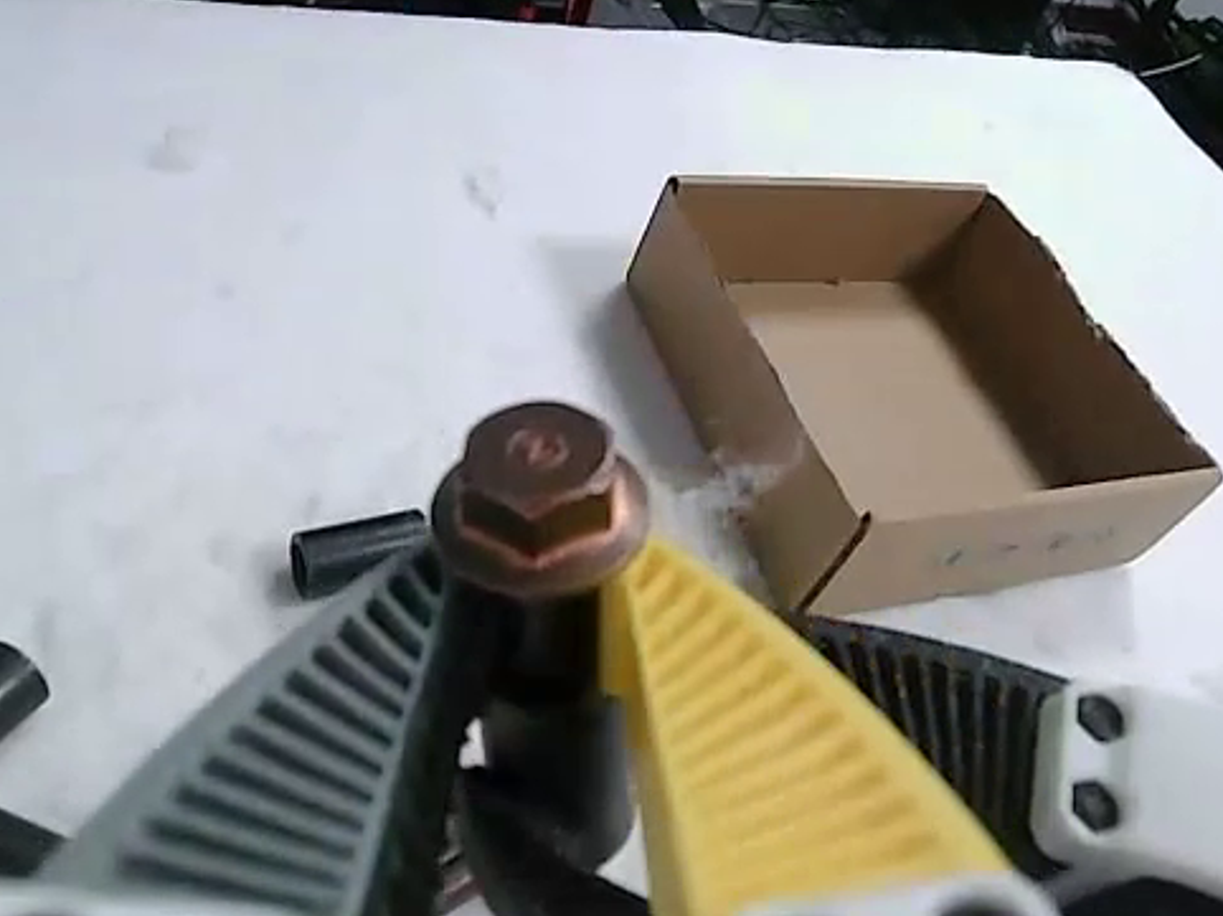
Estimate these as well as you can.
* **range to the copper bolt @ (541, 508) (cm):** 10.8
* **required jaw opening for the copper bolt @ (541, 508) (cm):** 2.2
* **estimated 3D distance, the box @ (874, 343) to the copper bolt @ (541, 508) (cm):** 34.7
